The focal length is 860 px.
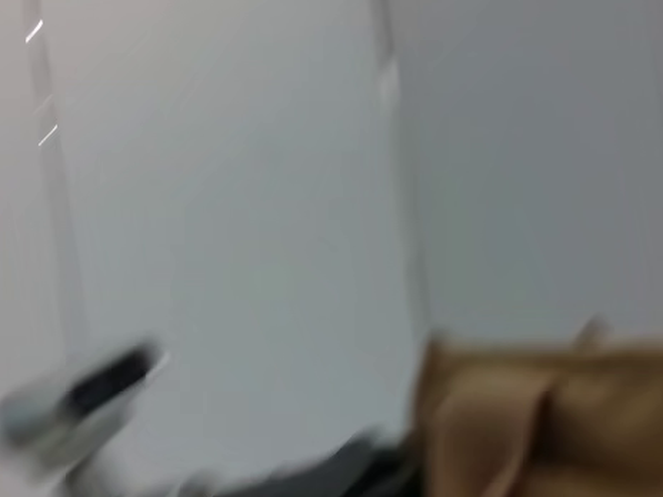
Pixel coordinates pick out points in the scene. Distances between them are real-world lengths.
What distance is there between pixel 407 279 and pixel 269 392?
218 mm

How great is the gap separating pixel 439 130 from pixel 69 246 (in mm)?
416

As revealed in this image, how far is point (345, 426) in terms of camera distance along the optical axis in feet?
3.255

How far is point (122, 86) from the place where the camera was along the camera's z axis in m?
0.899

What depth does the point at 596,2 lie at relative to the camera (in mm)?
753

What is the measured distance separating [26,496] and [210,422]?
7.55 inches

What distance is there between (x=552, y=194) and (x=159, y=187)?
400 millimetres

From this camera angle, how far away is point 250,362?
0.945 metres

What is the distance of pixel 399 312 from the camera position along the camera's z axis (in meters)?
1.032

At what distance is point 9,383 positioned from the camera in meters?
0.835

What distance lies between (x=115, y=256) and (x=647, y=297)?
1.690 ft

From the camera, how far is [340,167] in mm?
1005

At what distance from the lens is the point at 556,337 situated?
860mm

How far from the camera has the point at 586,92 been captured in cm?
78.2

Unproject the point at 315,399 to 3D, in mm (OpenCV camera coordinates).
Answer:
(-19, 171, 977)

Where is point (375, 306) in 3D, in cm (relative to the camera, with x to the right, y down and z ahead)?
(5.2, 6.8, 101.8)

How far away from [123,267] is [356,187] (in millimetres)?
286

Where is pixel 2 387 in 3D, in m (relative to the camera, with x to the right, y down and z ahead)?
(-0.313, 0.133, 0.832)
